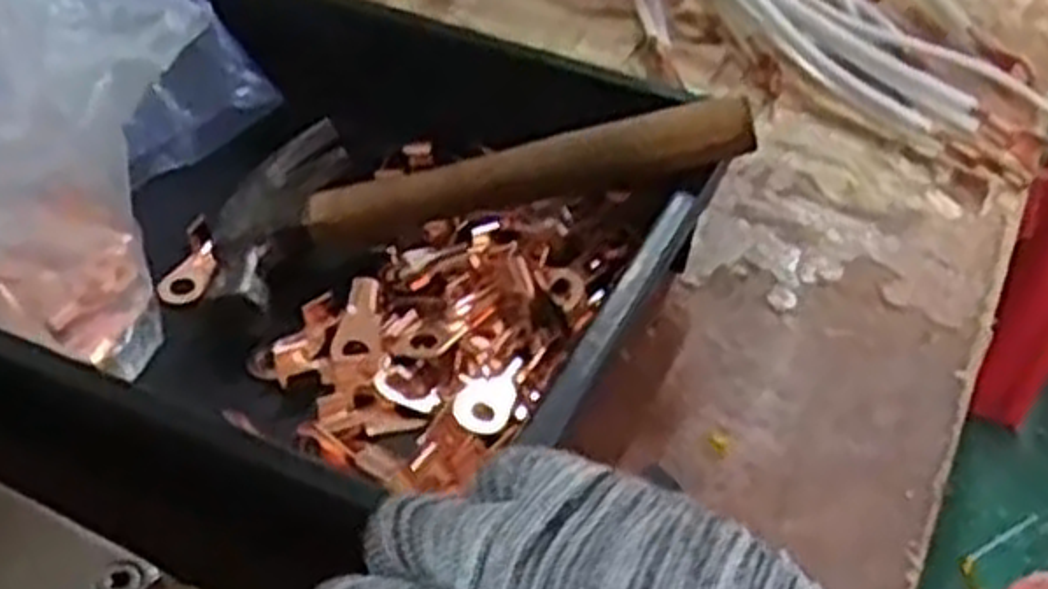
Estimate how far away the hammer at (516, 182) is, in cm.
49.2
